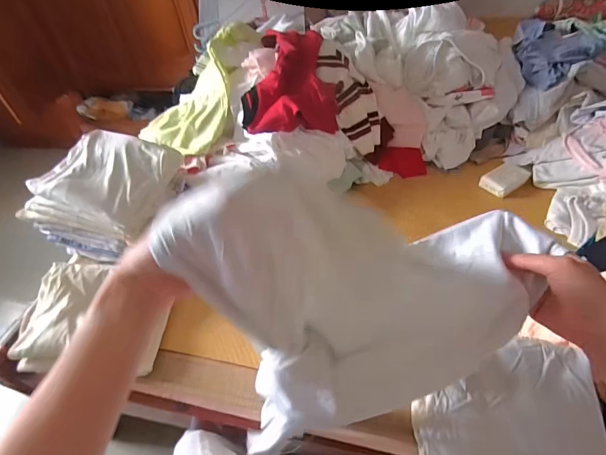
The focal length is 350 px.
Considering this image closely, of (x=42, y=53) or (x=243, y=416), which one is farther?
(x=42, y=53)

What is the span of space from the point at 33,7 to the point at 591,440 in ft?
6.386

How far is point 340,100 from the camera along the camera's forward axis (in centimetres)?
82.7

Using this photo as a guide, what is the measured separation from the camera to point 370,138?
864 mm

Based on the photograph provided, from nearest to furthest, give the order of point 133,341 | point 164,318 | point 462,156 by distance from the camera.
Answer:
point 133,341, point 164,318, point 462,156

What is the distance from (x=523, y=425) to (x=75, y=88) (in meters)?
1.981

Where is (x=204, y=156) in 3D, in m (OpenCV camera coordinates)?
(-0.233, -0.168, 0.838)

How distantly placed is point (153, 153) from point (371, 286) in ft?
1.908

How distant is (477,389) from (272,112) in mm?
640

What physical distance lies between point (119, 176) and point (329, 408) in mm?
607

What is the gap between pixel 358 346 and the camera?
34.9 centimetres

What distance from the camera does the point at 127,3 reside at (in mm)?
1305

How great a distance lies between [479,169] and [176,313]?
2.506ft

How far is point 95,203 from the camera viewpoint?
663mm

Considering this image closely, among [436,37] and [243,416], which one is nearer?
[243,416]

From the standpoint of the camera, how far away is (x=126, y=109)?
156.3cm

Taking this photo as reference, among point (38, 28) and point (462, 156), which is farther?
point (38, 28)

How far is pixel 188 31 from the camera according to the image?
131.8 centimetres

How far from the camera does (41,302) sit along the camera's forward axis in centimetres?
62.4

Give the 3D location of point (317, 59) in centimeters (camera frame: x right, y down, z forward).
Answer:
(3.5, -39.1, 82.3)

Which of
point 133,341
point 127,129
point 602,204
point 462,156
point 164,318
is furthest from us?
point 127,129

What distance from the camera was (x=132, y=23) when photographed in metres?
1.356

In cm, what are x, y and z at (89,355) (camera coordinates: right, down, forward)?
(-15.2, 9.1, 25.2)
